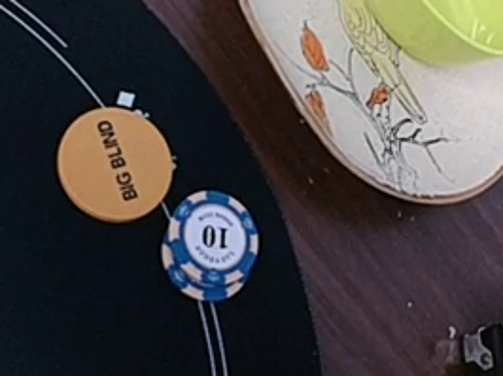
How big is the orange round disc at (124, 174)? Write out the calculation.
Real size ≈ 4.8 cm
Edges: (73, 123), (156, 206)
Apparent size = √((156 - 73)² + (206 - 123)²) = 117 px
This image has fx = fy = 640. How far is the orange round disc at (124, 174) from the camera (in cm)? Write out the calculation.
Distance from the camera = focal length × real size / apparent size = 640 × 4.8 / 117 = 26.3 cm
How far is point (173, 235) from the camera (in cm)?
25.7
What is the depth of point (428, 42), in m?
0.320
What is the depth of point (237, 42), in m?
0.309
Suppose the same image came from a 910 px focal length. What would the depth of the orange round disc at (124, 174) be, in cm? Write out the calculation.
Distance from the camera = focal length × real size / apparent size = 910 × 4.8 / 117 = 37.3 cm
